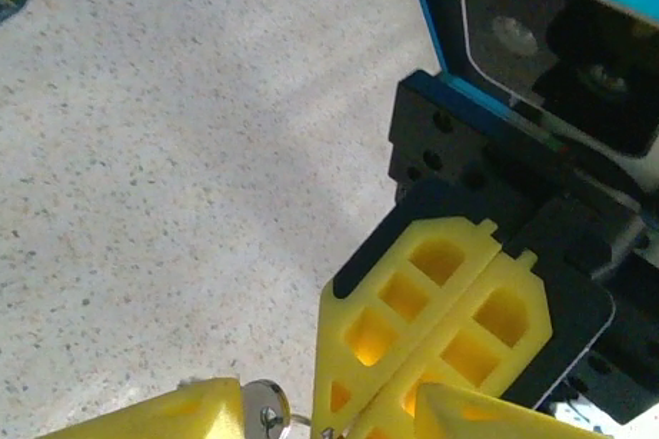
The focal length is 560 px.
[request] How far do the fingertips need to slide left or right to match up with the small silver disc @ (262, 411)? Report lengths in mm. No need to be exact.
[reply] left: 16mm
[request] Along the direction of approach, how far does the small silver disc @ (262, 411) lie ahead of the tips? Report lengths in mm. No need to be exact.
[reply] 31mm
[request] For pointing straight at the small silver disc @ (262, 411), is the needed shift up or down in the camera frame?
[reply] down
